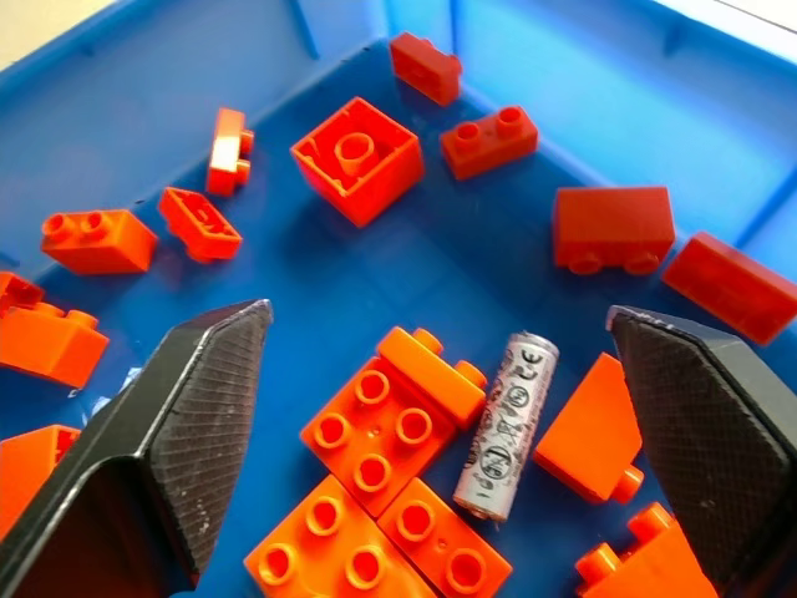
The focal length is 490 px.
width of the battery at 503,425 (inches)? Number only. 0.5
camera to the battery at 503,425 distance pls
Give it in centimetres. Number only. 12.4
